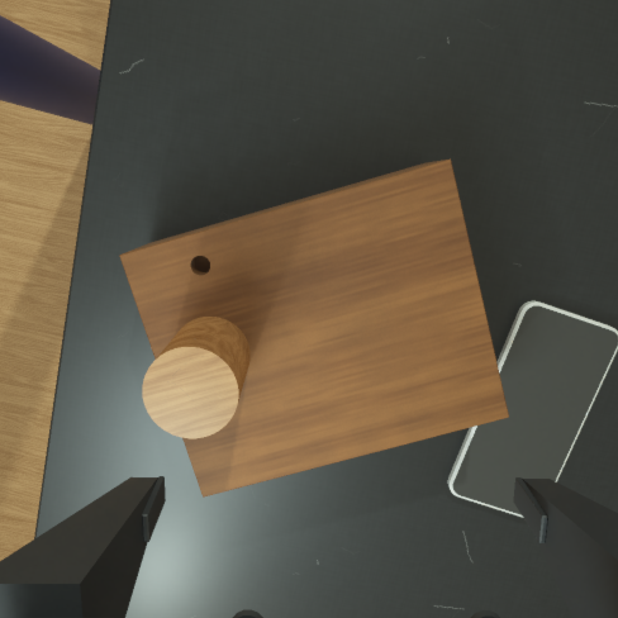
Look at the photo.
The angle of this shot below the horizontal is 79 degrees.
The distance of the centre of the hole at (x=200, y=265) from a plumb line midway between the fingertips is 2.7 inches.
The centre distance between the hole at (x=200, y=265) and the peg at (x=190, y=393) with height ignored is 2.0 inches.
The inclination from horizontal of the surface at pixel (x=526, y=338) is 0 degrees.
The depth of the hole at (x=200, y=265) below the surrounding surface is 0.5 inches.
